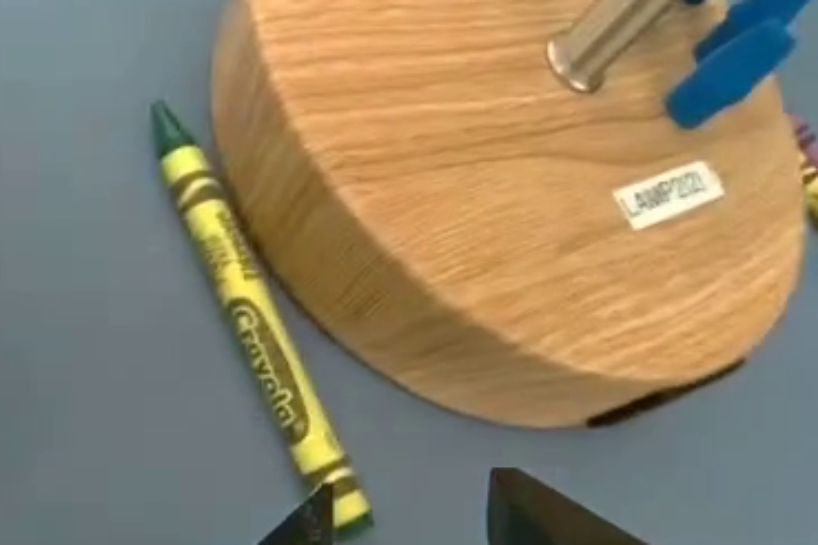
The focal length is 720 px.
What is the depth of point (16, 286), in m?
0.123
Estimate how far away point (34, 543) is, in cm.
11.2
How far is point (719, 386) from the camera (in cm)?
18.3
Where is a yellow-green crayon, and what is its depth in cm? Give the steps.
Position in the image: (256, 351)
Endpoints: (154, 102), (354, 532)
Span in the image = sqrt((354 - 154)**2 + (532 - 102)**2) = 474 px
Real span ~ 9.0 cm
Distance from the camera = focal length * real span / span in the image = 720 * 9.0 / 474 = 13.7 cm
